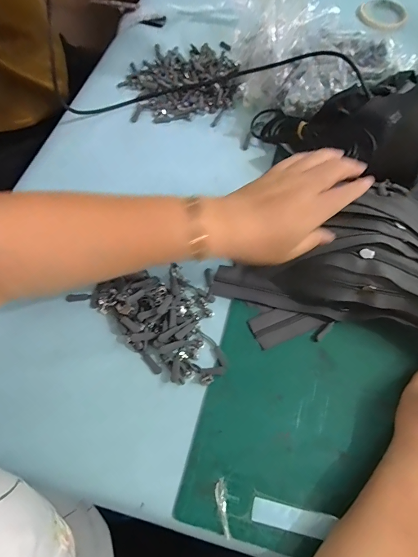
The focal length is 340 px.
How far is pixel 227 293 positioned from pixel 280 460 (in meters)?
0.186

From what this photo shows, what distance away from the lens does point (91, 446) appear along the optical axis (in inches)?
13.14

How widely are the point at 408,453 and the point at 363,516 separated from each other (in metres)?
0.066

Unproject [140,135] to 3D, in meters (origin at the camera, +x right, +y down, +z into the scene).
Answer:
(-0.102, -0.215, 0.528)

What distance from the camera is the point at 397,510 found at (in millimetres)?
258

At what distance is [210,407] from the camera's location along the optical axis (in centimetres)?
34.4

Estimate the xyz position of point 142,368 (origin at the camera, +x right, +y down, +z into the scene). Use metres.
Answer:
(-0.072, 0.099, 0.364)

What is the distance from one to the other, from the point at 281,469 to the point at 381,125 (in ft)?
1.366

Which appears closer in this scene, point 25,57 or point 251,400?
point 251,400

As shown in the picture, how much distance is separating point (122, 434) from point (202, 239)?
0.703 ft

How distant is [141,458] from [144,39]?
2.160ft

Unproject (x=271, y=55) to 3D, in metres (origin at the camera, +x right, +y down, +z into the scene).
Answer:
(0.088, -0.312, 0.490)

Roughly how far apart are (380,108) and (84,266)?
402 mm

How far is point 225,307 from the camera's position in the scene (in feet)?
1.294

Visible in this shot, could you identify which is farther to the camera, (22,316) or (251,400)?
(22,316)

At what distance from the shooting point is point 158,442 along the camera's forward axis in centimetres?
33.0

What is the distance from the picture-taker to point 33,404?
0.354m

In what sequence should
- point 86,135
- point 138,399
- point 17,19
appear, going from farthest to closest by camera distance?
point 17,19 > point 86,135 > point 138,399

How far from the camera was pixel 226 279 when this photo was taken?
1.341ft

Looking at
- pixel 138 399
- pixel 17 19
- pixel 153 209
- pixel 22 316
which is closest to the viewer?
pixel 153 209

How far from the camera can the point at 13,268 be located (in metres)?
0.259

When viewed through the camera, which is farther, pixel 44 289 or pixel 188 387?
pixel 188 387

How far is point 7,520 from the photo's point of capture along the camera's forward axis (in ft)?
0.688
